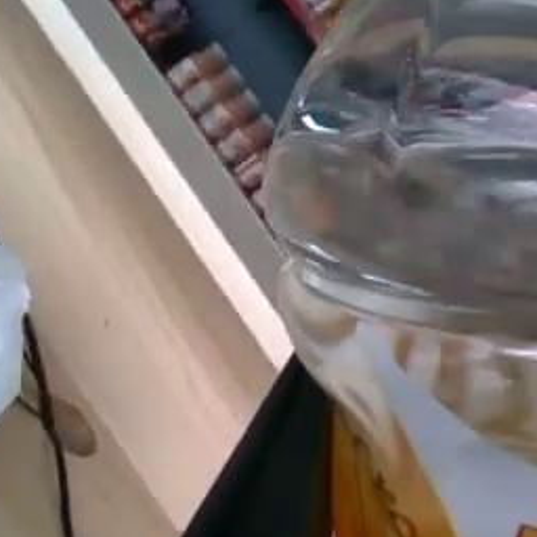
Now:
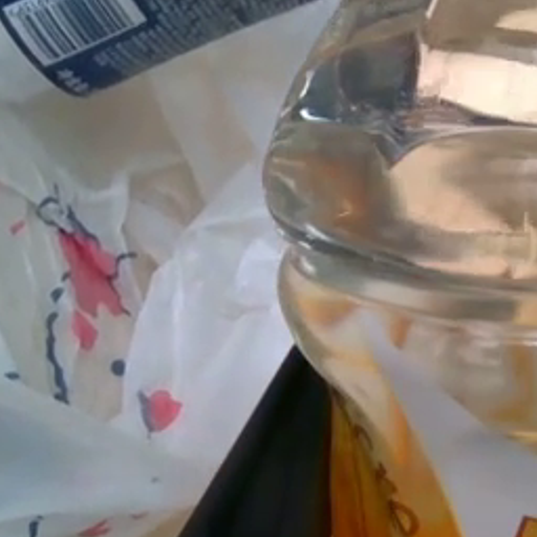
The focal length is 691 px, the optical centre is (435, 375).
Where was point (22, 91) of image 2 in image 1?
out of view
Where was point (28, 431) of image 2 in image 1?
out of view
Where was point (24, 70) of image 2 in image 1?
out of view
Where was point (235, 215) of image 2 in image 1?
out of view
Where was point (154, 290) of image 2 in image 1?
out of view
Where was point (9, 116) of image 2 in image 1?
out of view
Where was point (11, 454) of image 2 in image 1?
out of view
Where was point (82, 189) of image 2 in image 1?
out of view
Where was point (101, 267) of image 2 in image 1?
out of view
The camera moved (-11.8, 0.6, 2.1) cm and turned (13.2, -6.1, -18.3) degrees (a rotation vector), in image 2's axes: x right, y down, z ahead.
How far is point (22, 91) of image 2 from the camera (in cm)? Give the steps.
In image 1: out of view, so can't triangulate
Estimated depth ≈ 24.9 cm
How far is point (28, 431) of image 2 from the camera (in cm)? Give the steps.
In image 1: out of view, so can't triangulate
Estimated depth ≈ 16.8 cm
